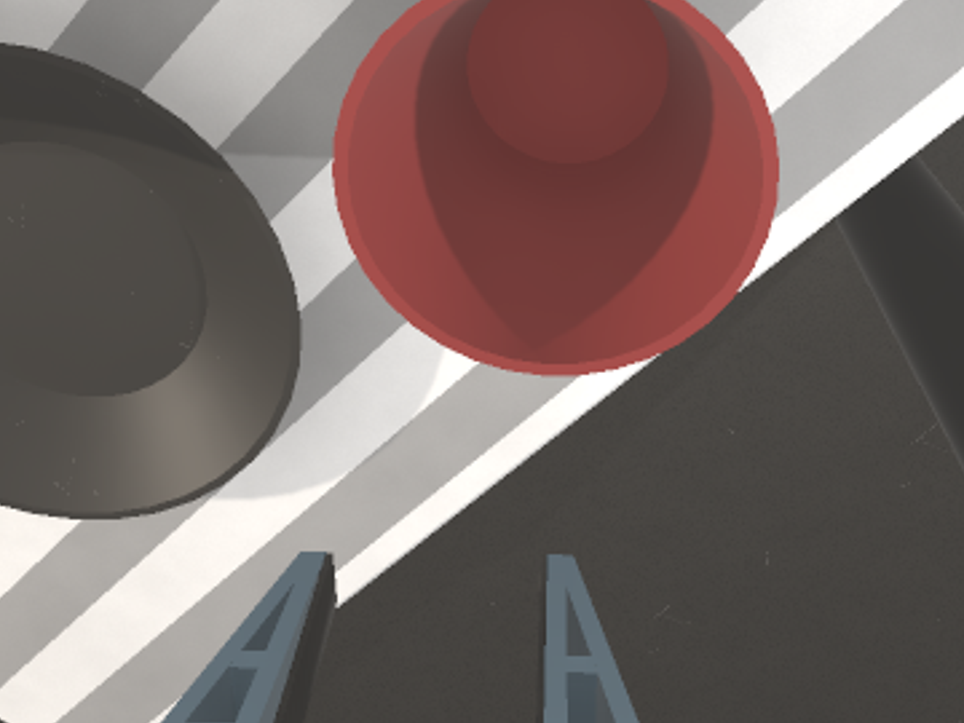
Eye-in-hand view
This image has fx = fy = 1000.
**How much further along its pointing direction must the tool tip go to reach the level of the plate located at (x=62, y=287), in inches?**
7.0 in

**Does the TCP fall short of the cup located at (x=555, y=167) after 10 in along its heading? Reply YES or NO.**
NO

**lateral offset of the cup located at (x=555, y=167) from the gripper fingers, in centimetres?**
right: 1.4 cm

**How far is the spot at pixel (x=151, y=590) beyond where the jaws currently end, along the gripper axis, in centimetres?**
18.4 cm

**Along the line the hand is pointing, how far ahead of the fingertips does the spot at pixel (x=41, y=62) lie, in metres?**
0.156 m

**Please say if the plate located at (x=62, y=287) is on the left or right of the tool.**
left

